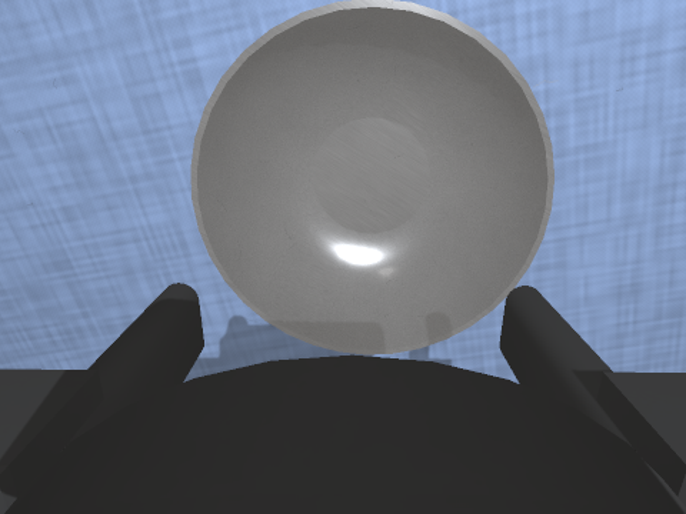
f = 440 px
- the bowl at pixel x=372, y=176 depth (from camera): 259 mm
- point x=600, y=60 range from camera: 230 mm
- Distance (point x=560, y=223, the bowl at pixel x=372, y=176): 119 mm
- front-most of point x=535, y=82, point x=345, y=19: point x=345, y=19
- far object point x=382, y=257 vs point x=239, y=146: point x=382, y=257
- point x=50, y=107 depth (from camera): 261 mm
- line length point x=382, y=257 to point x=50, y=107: 211 mm
